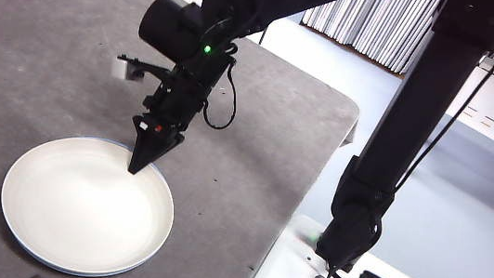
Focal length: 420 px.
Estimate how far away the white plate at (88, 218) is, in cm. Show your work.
Actual span ≈ 20.7 cm
Edges: (2, 206), (173, 206)
Span in pixels = 173 − 2 = 171 px
Depth = focal length × actual span / span in pixels = 420 × 20.7 / 171 = 50.8 cm
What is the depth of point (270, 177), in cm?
71.0
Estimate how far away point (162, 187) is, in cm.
58.8
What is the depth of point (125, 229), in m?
0.54
